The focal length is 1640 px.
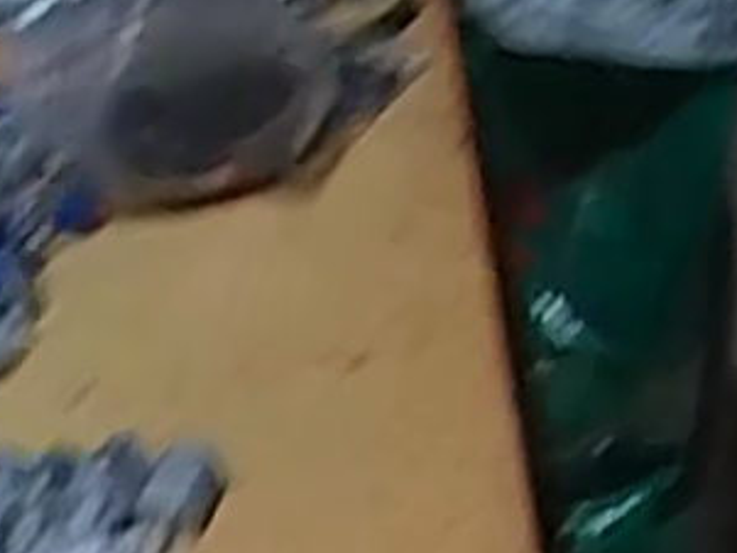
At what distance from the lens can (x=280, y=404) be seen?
1.720 ft

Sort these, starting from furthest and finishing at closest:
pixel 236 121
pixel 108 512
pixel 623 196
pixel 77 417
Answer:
pixel 623 196, pixel 236 121, pixel 77 417, pixel 108 512

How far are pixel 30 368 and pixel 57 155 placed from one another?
0.084m

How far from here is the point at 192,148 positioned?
1.971ft

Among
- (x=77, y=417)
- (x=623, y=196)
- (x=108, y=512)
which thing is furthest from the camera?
(x=623, y=196)

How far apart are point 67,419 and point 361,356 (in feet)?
0.313

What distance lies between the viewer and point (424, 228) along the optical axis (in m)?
0.567

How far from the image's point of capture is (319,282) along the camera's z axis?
560 millimetres

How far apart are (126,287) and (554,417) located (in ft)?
1.091

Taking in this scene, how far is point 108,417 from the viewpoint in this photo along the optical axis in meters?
0.533

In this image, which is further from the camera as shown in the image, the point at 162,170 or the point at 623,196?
the point at 623,196

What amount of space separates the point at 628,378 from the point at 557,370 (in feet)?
0.129

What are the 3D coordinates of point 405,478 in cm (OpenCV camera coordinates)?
(1.1, 6.0, 48.9)

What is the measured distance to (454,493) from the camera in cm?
47.7

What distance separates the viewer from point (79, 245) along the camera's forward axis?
599 mm

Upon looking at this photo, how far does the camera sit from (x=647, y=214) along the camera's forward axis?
81.8 centimetres

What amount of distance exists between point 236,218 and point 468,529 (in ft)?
0.584

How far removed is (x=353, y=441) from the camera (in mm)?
510

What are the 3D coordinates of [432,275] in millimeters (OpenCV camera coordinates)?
(21, 0, 548)

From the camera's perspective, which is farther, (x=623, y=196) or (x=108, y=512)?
(x=623, y=196)

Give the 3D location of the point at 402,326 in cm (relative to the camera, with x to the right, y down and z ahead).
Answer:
(1.1, 1.6, 53.5)

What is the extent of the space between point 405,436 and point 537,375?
338 millimetres
